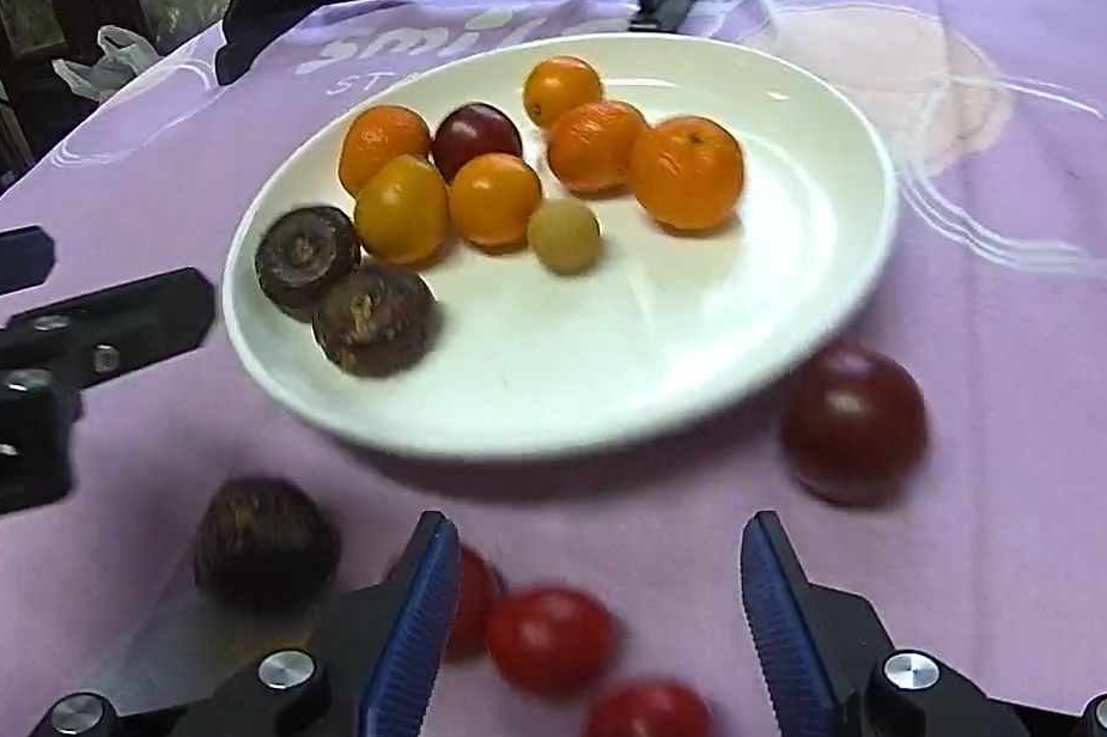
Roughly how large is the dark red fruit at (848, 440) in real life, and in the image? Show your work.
Real size ~ 4.2 cm
Opposite edges: (820, 498), (890, 358)
Size in the image = sqrt((890 - 820)**2 + (498 - 358)**2) = 157 px
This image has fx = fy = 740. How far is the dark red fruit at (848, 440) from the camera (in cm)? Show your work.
Distance = focal length * real size / size in the image = 740 * 4.2 / 157 = 19.8 cm
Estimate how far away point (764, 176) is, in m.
0.290
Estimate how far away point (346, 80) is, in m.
0.421
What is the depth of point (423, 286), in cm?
24.7
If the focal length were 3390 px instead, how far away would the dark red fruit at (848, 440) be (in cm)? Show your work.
Distance = focal length * real size / size in the image = 3390 * 4.2 / 157 = 90.7 cm
